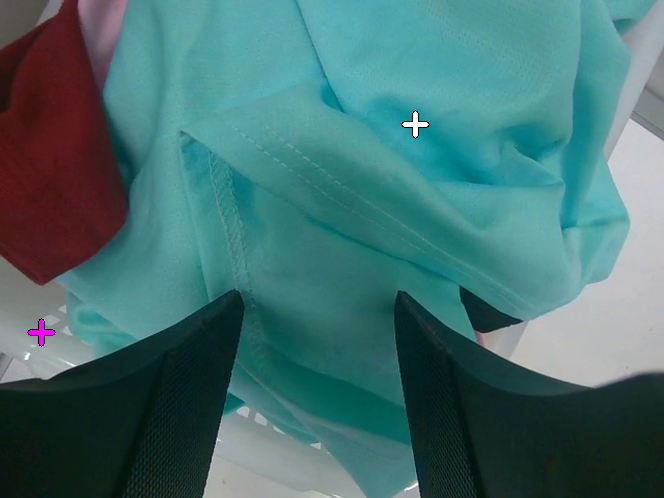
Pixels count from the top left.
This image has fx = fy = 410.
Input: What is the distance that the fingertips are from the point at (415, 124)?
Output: 6.9 cm
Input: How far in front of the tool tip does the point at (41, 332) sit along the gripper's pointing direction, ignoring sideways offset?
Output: 0.5 cm
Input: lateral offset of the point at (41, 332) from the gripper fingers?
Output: left by 12.6 cm
